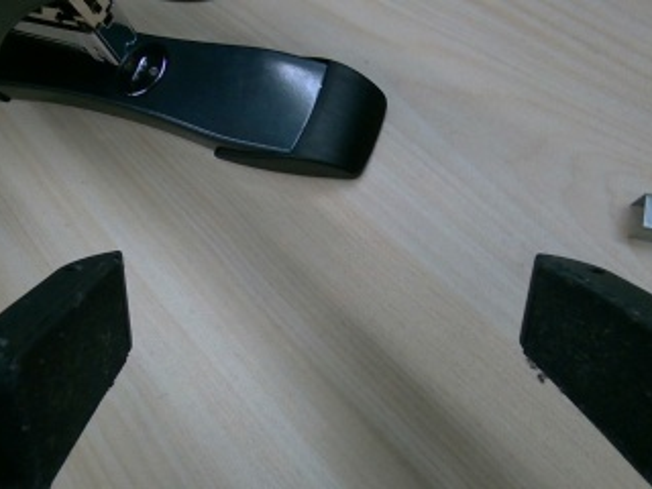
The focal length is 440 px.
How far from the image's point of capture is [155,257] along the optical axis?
178mm

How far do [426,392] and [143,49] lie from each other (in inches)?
7.19

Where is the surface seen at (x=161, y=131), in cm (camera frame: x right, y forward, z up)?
(-7.5, 19.6, 5.2)

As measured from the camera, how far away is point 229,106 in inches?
6.99

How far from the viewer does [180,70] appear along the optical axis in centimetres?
18.6

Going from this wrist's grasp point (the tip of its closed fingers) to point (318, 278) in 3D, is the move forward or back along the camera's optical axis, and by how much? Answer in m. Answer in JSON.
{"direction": "forward", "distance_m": 0.054}

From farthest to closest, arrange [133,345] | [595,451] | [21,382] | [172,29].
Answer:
[172,29] > [133,345] > [595,451] > [21,382]

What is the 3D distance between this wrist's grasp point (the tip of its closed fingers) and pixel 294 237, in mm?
62

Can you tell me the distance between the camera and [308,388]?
0.15 meters

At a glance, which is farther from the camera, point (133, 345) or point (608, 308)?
point (133, 345)

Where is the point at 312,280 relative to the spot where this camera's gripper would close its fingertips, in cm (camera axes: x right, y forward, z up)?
(-0.4, 5.4, -0.5)

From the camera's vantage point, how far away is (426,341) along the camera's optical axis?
0.511ft

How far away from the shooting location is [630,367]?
0.07 meters

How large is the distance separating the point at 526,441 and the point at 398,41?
6.34 inches

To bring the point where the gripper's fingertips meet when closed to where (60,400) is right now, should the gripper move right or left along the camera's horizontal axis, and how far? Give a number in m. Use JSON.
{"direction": "left", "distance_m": 0.040}

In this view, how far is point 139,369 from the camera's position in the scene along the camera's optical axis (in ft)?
0.54

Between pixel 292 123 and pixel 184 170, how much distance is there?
5.4 centimetres

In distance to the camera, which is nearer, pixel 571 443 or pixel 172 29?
pixel 571 443

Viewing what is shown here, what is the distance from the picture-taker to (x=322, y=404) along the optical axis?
0.502ft

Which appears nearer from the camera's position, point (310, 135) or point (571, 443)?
point (571, 443)

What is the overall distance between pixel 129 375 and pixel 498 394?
5.21 inches

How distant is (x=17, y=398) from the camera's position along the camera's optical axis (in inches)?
2.22

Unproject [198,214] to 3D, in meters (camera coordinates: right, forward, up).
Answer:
(-0.053, 0.181, 0.012)

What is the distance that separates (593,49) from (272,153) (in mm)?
132

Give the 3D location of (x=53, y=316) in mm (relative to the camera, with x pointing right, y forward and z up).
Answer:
(-43, 66, -11)

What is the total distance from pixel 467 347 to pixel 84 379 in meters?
0.12

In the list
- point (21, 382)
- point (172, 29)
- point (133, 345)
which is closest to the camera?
point (21, 382)
